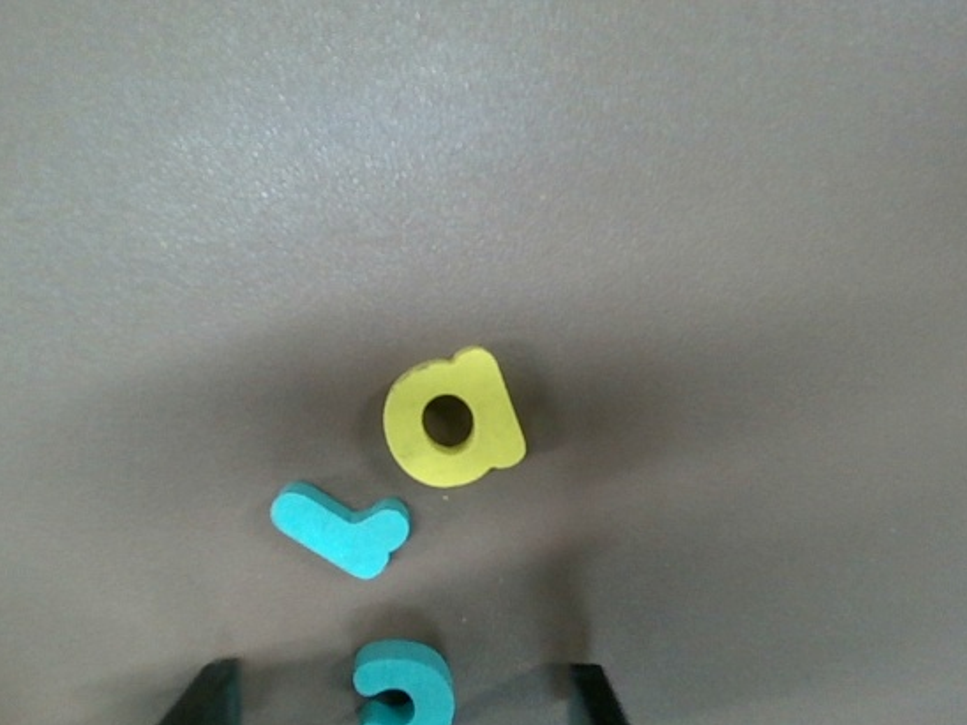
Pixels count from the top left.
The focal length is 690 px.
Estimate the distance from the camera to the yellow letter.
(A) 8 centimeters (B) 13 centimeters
B
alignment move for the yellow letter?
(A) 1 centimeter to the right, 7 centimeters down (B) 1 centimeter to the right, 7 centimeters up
B
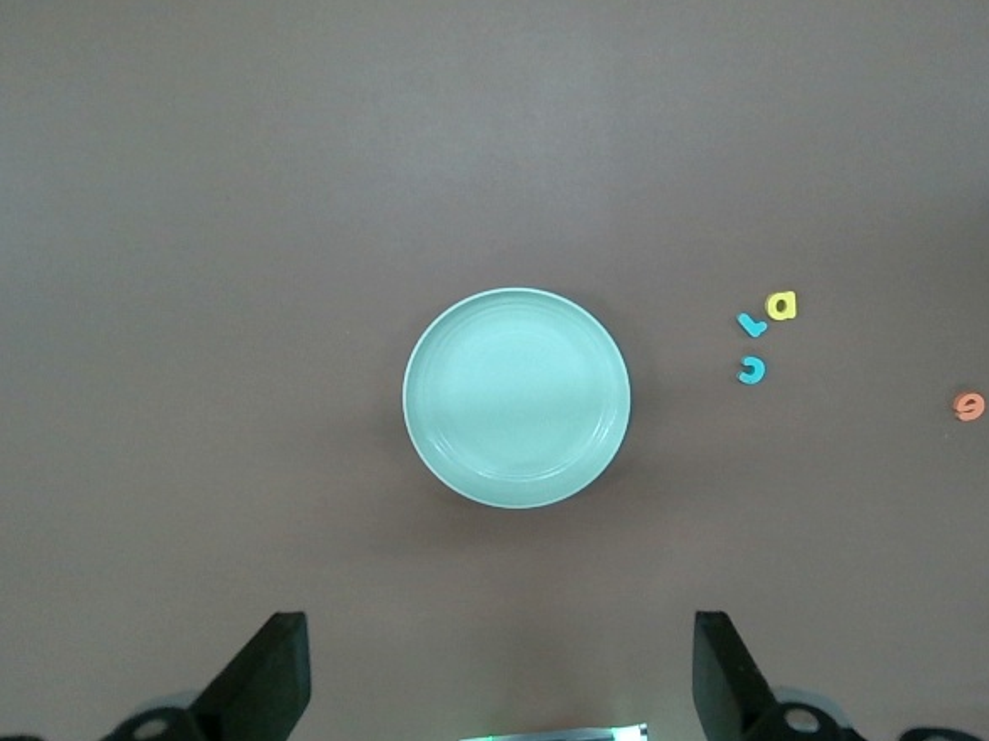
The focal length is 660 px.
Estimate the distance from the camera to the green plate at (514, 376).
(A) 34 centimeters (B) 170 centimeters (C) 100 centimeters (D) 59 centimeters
D
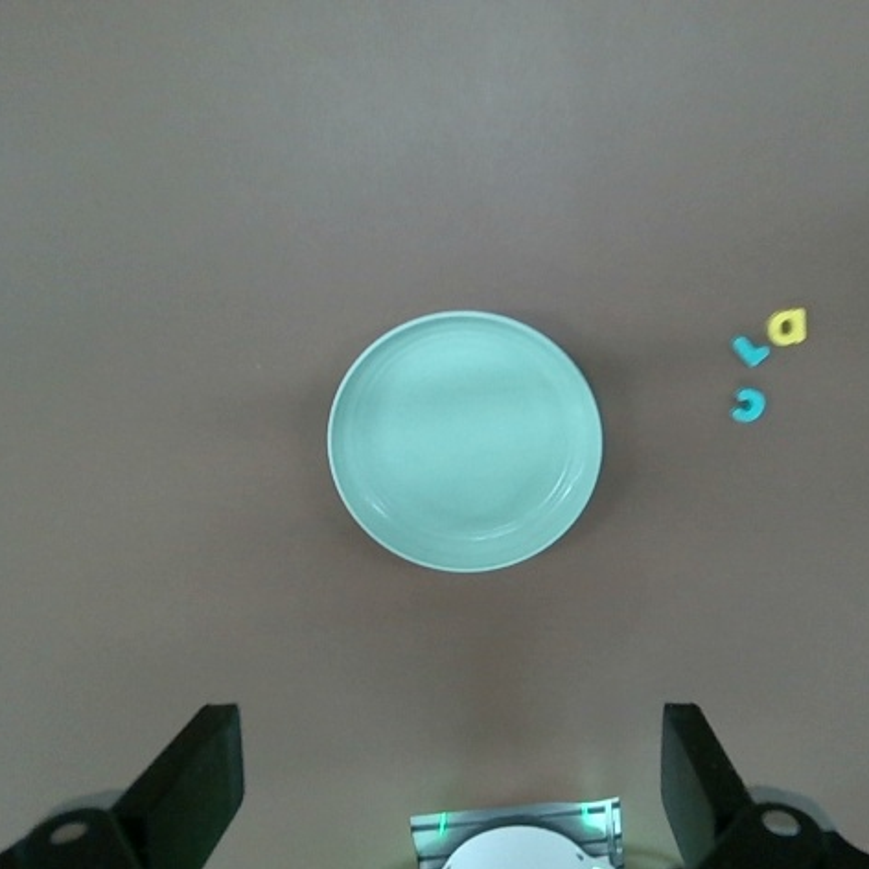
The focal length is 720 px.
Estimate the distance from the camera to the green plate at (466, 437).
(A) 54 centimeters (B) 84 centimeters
A
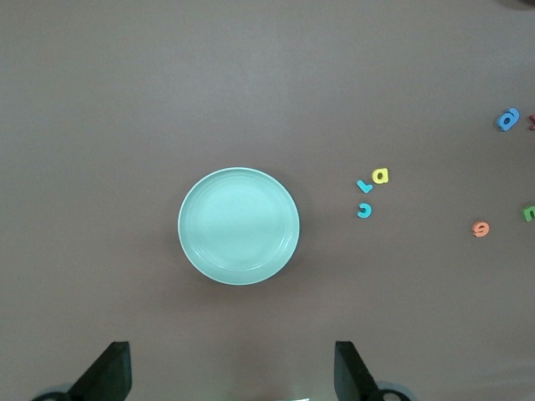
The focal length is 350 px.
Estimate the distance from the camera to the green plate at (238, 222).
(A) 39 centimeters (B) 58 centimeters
B
